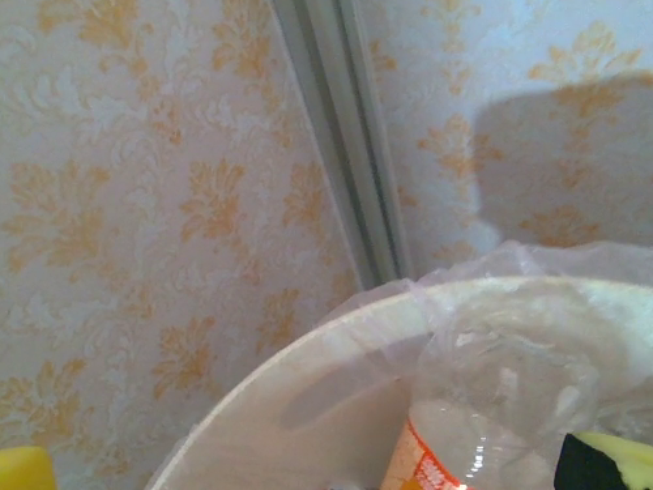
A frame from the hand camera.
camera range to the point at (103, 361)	25 cm
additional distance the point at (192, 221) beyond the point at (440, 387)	8 cm
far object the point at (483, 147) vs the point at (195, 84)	the point at (483, 147)
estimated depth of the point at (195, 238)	29 cm
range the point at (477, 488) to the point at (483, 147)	23 cm
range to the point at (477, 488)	17 cm
